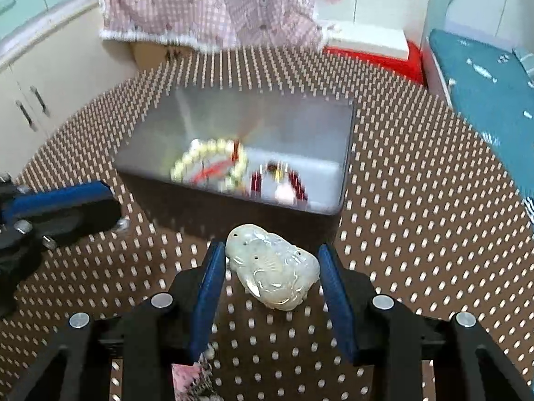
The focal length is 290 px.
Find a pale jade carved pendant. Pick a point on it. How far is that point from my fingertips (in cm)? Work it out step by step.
Where the fingertips would meet: pixel (273, 255), depth ≈ 12.9 cm
Pale jade carved pendant: pixel (272, 269), depth ≈ 11.0 cm
Ahead = object depth - fingertip depth = 11.0 - 12.9 = -1.9 cm
Right of the fingertips ≈ -0.1 cm
Down from the fingertips ≈ 0.1 cm
Total distance = √(ahead² + right² + down²) = √((-1.9)² + (-0.1)² + 0.1²) = 1.9 cm
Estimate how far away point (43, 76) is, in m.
0.66
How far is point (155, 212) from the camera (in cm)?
19.1
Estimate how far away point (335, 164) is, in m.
0.23
